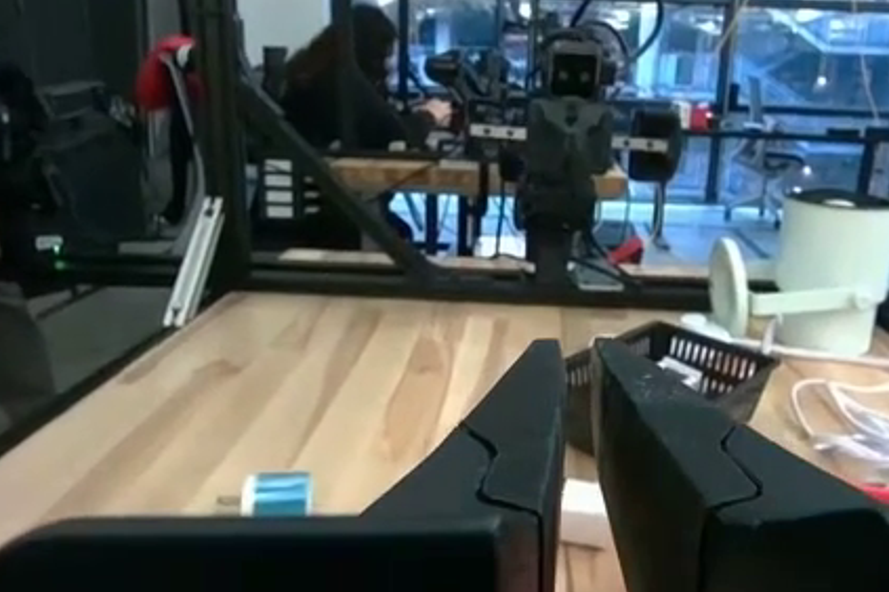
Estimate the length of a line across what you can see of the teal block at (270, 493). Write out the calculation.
Real size ~ 3.8 cm
Edge pixels: (242, 493), (312, 493)
Apparent size = 312 - 242 = 70 px
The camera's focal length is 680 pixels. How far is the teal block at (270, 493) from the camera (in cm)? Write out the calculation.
Distance from the camera = focal length * real size / apparent size = 680 * 3.8 / 70 = 36.9 cm
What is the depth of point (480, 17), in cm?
438.3
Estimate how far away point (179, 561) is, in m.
0.034
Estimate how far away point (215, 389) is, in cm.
54.0
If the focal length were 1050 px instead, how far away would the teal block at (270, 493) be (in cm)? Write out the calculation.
Distance from the camera = focal length * real size / apparent size = 1050 * 3.8 / 70 = 57.0 cm
